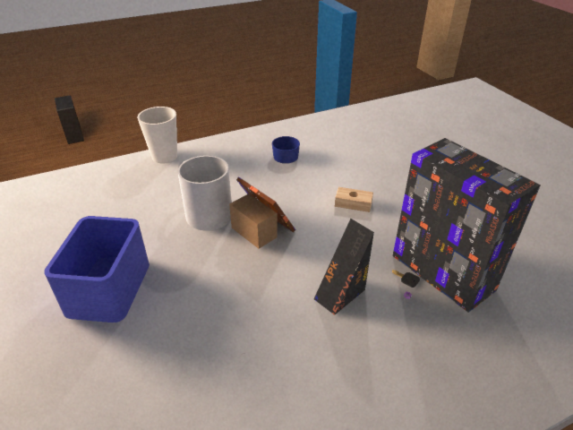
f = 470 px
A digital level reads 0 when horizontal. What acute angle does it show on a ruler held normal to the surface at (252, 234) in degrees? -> Approximately 0°.
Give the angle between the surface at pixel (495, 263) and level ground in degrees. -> Approximately 90°.
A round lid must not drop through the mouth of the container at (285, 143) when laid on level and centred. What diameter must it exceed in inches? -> Approximately 2.2 inches.
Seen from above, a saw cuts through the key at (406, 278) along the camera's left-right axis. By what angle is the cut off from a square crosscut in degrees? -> Approximately 51°.
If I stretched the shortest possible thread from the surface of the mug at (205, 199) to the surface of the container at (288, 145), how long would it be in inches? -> Approximately 6.7 inches.
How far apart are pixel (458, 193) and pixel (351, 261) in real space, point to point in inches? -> Approximately 6.8 inches.
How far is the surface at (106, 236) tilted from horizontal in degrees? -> Approximately 90°.
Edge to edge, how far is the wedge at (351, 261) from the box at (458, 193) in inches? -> Approximately 3.5 inches.
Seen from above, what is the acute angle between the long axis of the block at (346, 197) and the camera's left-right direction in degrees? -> Approximately 15°.
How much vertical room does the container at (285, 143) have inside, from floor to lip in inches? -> Approximately 1.1 inches.
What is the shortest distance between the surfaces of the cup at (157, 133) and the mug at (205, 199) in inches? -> Approximately 4.8 inches.
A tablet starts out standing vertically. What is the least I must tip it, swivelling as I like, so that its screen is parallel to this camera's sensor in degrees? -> Approximately 39°.
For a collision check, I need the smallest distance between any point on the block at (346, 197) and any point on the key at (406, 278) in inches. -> Approximately 5.9 inches.
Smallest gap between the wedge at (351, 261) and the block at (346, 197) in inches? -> Approximately 6.7 inches.
